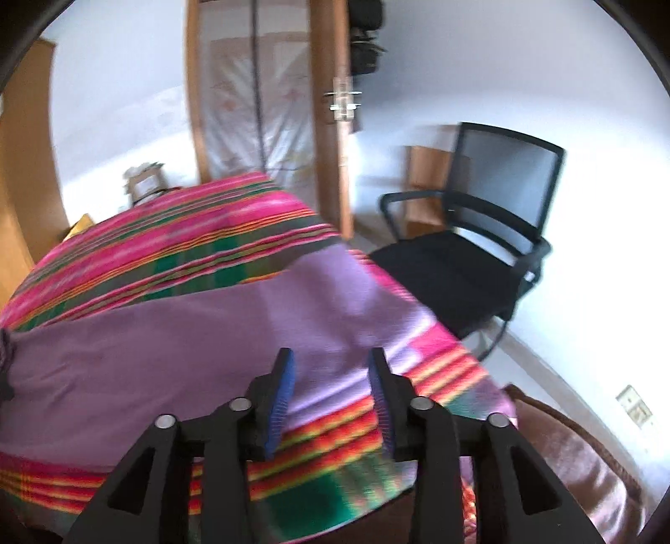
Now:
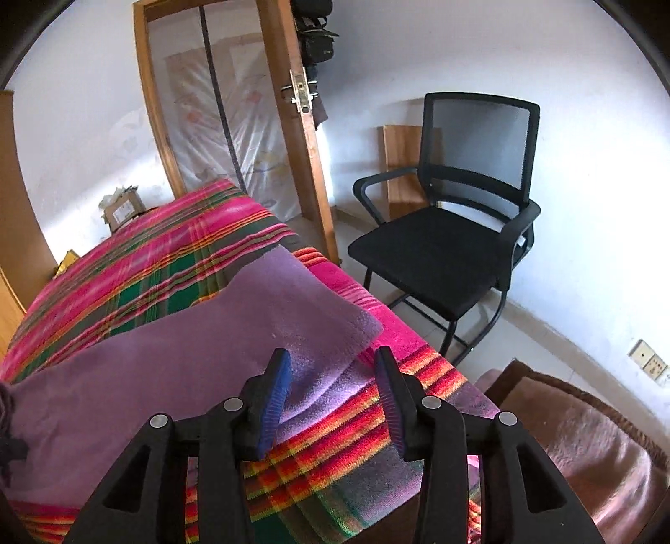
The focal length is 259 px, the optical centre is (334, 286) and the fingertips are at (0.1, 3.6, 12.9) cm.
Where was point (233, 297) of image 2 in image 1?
[288, 282]
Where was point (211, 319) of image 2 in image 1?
[262, 299]
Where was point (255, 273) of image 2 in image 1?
[313, 263]
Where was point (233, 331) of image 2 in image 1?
[283, 313]
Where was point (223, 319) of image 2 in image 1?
[274, 301]
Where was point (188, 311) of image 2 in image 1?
[237, 288]
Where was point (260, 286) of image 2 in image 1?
[317, 276]
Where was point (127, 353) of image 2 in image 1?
[168, 318]
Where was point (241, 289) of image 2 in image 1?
[297, 276]
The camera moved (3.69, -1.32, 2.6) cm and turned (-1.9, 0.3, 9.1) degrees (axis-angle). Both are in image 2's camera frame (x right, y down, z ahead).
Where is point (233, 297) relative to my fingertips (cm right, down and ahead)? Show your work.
Same point in image 1: (288, 282)
Lens distortion: too large to triangulate
Estimated depth ~ 17.0 cm
Right of the camera ~ -7.0 cm
Down from the camera ~ 0.7 cm
Offset = (right, down, depth) - fingertips = (-7.0, 0.7, 17.0) - (0.1, 3.6, 12.9) = (-7.1, -2.9, 4.1) cm
Is that point where the fingertips would close? no
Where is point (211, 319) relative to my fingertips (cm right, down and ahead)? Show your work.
Same point in image 1: (262, 299)
Lens distortion: too large to triangulate
Estimated depth ~ 16.2 cm
Right of the camera ~ -8.4 cm
Down from the camera ~ 2.3 cm
Offset = (right, down, depth) - fingertips = (-8.4, 2.3, 16.2) - (0.1, 3.6, 12.9) = (-8.5, -1.3, 3.3) cm
Is that point where the fingertips would close? no
